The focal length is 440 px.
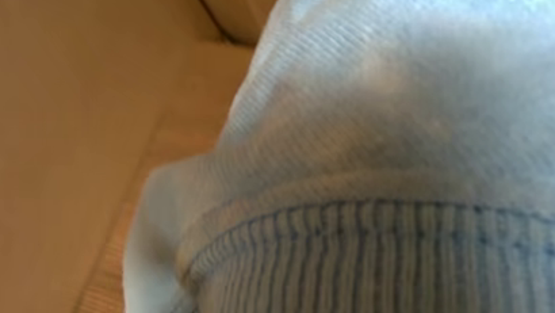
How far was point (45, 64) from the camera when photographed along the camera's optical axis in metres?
0.33

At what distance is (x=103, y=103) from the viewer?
1.304ft

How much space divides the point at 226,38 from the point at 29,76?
0.23 meters

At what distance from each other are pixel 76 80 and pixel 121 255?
17.5cm

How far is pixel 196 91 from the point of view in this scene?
0.48 m

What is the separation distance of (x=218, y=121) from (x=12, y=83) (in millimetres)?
193

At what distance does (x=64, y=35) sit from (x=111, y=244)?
20.7cm

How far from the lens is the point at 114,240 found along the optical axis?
442 mm

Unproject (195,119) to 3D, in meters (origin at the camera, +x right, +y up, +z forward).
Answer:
(-0.086, 0.038, 0.466)

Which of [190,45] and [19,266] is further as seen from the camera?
[190,45]

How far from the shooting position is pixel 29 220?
0.36m

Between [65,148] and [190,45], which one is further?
[190,45]

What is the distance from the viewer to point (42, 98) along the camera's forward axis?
33.8 cm

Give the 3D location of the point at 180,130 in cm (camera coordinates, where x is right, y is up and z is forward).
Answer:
(-10.2, 2.6, 46.5)

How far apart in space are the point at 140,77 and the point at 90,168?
0.324 feet

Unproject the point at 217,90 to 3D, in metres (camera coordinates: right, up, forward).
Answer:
(-0.064, 0.070, 0.473)

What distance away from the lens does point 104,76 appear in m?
0.39

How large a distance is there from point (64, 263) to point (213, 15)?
11.40 inches

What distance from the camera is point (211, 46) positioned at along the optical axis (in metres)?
0.50

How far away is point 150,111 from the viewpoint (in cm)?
45.8
